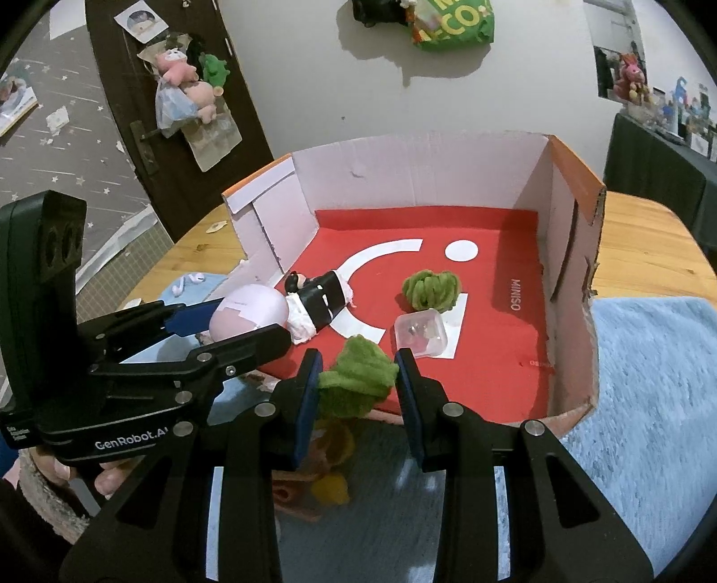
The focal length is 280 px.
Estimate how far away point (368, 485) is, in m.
0.128
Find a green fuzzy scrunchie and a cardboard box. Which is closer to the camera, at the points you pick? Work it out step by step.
Green fuzzy scrunchie: at (362, 377), depth ≈ 9.8 cm
Cardboard box: at (516, 193), depth ≈ 21.8 cm
Comparison: 9.8 < 21.8
Closer to the camera: green fuzzy scrunchie
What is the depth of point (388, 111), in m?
1.097
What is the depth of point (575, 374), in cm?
10.5
